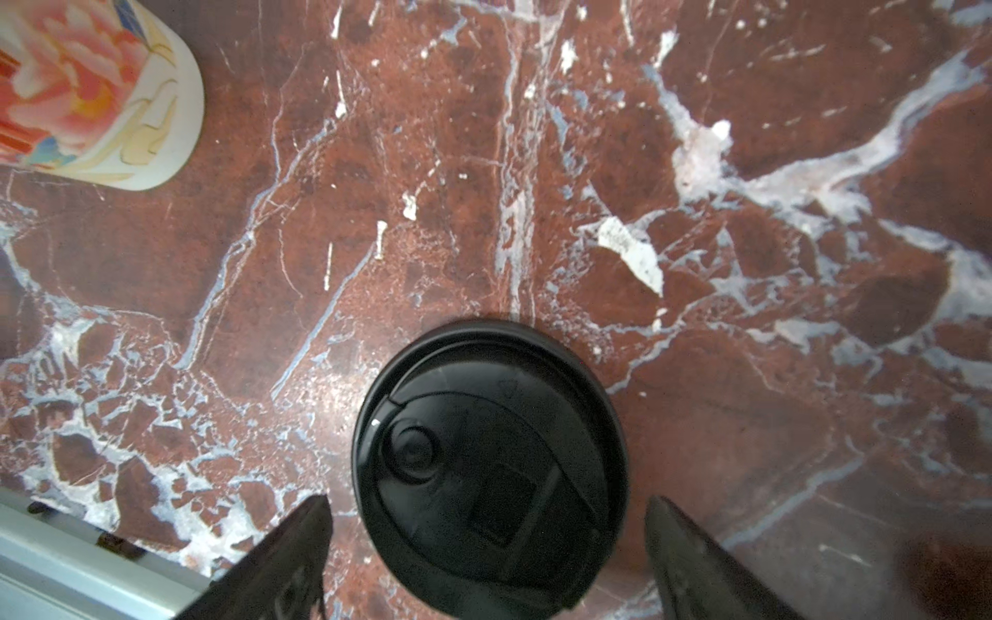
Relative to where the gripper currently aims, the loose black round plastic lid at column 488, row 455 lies 0.0 cm to the right and 0.8 cm up.
